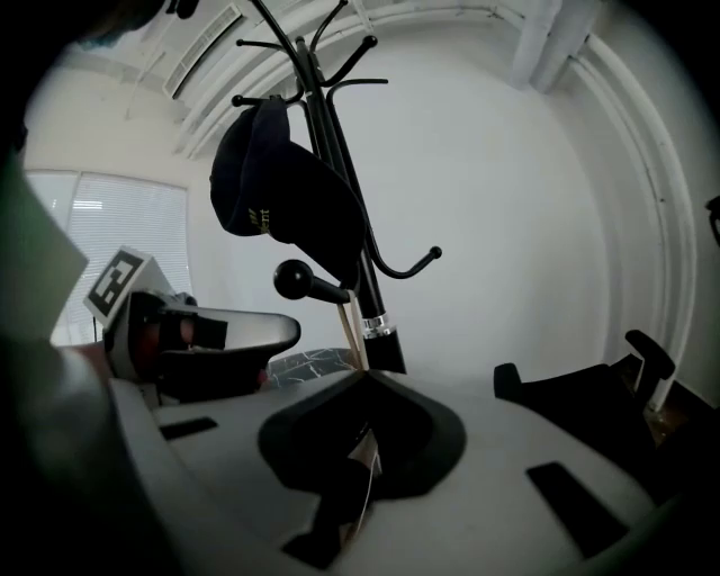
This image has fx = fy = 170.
what depth is the black cap at (287,192) at
Use inches. A rough figure will do. Digits only.
5
what depth is the spot at (497,259) at
Use inches. A rough figure will do. Digits only.
25
what depth is the spot at (483,246) at
Use inches. A rough figure will do. Digits only.
26
what depth is the spot at (450,176) at
Use inches. A rough figure will do. Digits only.
26
what depth is the spot at (457,281) at
Use inches. A rough figure will do. Digits only.
28
what depth is the spot at (452,286) at
Use inches. A rough figure will do. Digits only.
28
Measure the spot at (504,262) to the black cap at (287,192), straight line. Use inches. A rough figure will do. Digits only.
34
